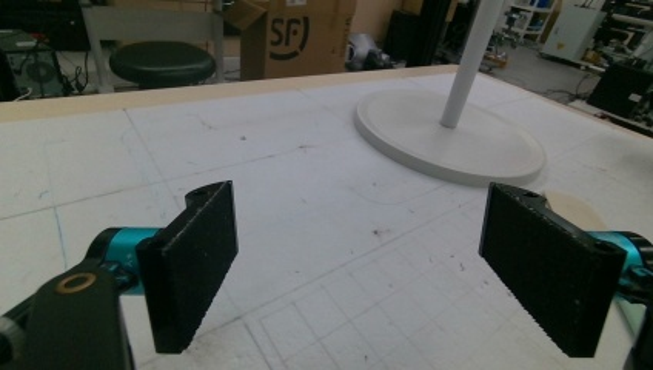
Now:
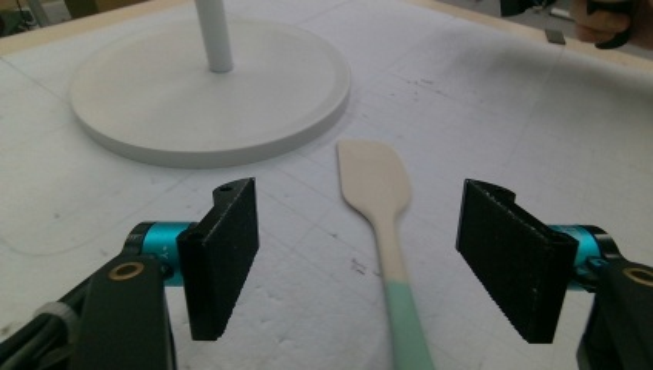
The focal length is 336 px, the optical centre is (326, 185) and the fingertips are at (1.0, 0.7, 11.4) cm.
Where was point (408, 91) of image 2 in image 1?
[587, 172]
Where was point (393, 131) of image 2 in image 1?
[582, 195]
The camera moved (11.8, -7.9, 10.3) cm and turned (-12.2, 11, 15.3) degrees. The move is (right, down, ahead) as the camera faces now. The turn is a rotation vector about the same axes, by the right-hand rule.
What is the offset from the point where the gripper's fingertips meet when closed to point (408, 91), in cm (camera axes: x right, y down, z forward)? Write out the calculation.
Same point in image 1: (587, 172)
Lens distortion: small
With the camera's turn undone = (587, 172) rotated by (12.2, -11, -15.3) degrees = (486, 48)
Shift in x = 486 − 408 = 78 px
Pixels from centre = 486 − 326 = 160 px
Depth = (focal length × move right − pixels from centre × move ahead) / shift = (336 × 11.8 − 160 × 10.3) / 78 = (3964.8 − 1648) / 78 = 2316.8 / 78 = 29.7 cm
Right of the camera = (x − centre x) × depth / focal length = (408 − 326) × 29.7 / 336 = 7.2 cm
Down from the camera = (y − centre y) × depth / focal length = (91 − 185) × 29.7 / 336 = -8.3 cm
From the fingertips = (right, down, depth) − fingertips = (7.2, -8.3, 29.7) − (1.0, 0.7, 11.4) = (6.2, -9.0, 18.3) cm
Would closing now pinch that exact spot? no
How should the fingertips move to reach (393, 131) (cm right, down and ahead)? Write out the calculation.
Same point in image 1: (582, 195)
Lens distortion: small
With the camera's turn undone = (582, 195) rotated by (12.2, -11, -15.3) degrees = (485, 71)
Shift in x = 485 − 393 = 92 px
Pixels from centre = 485 − 326 = 159 px
Depth = (focal length × move right − pixels from centre × move ahead) / shift = (336 × 11.8 − 159 × 10.3) / 92 = (3964.8 − 1637.7) / 92 = 2327.1 / 92 = 25.3 cm
Right of the camera = (x − centre x) × depth / focal length = (393 − 326) × 25.3 / 336 = 5.0 cm
Down from the camera = (y − centre y) × depth / focal length = (131 − 185) × 25.3 / 336 = -4.1 cm
From the fingertips = (right, down, depth) − fingertips = (5.0, -4.1, 25.3) − (1.0, 0.7, 11.4) = (4.0, -4.8, 13.9) cm
Would closing now pinch that exact spot? no
